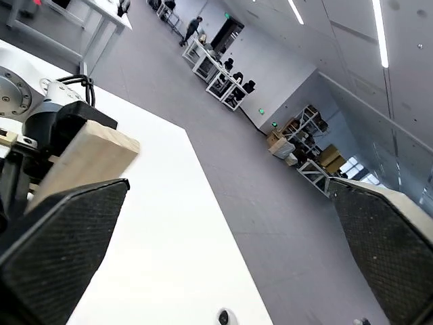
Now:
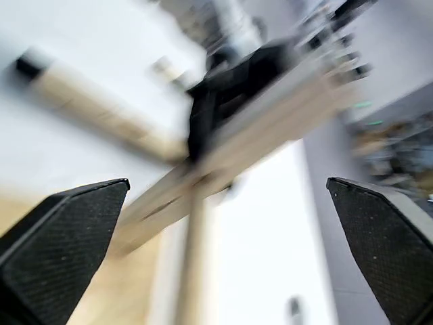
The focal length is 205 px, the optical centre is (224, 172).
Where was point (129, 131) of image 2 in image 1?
out of view
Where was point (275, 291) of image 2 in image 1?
[198, 314]
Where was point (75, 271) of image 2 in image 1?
on the gripper
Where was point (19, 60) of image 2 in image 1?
out of view
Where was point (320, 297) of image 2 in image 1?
[247, 297]
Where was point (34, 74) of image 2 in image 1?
out of view
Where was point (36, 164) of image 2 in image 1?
out of view
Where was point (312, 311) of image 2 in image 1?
[242, 314]
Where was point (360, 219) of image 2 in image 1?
on the gripper
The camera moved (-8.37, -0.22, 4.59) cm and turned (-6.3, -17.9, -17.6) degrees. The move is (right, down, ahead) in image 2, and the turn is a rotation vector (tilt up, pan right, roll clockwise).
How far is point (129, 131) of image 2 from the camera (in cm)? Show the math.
Match in image 1: out of view, so can't triangulate
Depth ≈ 27.8 cm
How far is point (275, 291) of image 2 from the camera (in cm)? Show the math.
Match in image 1: (198, 314)
Lens distortion: small
With the camera's turn undone = (198, 314) rotated by (6.3, 17.9, 17.6) degrees = (226, 277)
Parallax in x = 226 - 275 = -49 px
Pixels from centre = 226 - 224 = 2 px
Depth = (focal length × move right - pixels from centre × move ahead) / parallax = (205 × (-8.37) - 2 × 4.59) / (-49) = (-1715.85 - 9.18) / (-49) = -1725.03 / (-49) = 35.2 cm
